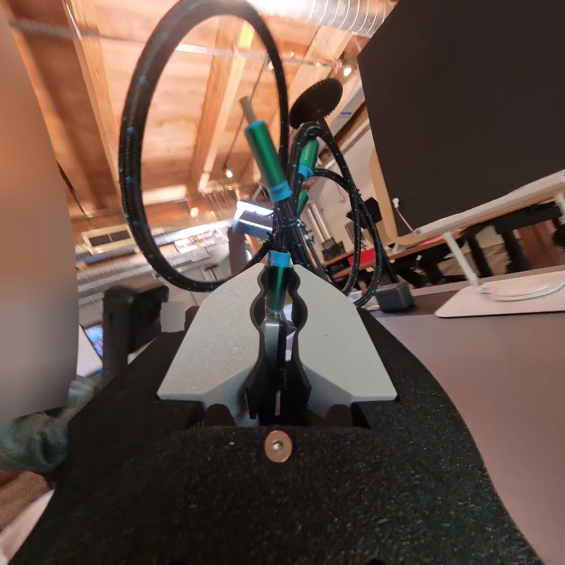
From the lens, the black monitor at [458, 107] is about 0.382 meters away.
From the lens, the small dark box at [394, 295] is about 0.558 meters away.
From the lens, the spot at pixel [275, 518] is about 0.041 meters away.
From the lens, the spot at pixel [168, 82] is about 2.684 meters away.
